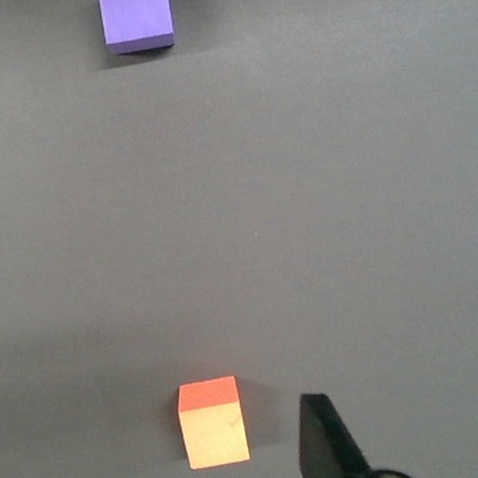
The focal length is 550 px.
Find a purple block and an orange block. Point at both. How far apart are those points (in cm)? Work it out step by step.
Purple block: at (134, 7), depth ≈ 49.4 cm
Orange block: at (212, 423), depth ≈ 54.2 cm
Difference in the image plane ≈ 40.2 cm
Depth difference = 54.2 - 49.4 = 4.8 cm
Straight-line distance = sqrt(difference in the image plane^2 + depth difference^2) = sqrt(40.2^2 + 4.8^2) = 40.5 cm
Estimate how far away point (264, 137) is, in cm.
55.5
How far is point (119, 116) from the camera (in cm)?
56.0
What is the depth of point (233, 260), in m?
0.575
